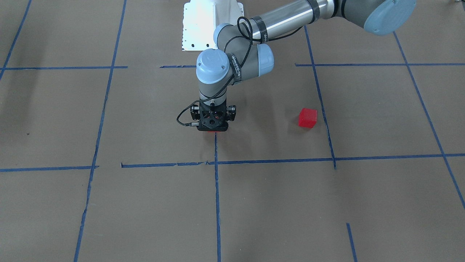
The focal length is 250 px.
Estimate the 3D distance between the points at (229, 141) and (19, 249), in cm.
68.1
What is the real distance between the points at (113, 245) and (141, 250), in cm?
8.1
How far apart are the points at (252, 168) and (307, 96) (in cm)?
36.2
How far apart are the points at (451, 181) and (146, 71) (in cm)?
115.3
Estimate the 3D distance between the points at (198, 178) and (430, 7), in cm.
134.7
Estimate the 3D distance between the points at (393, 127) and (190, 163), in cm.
74.6
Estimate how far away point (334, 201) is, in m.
0.80
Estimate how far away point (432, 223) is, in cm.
78.3
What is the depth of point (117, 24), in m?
1.06
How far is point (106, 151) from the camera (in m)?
0.84
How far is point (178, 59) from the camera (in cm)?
100.7
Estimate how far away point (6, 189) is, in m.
0.77
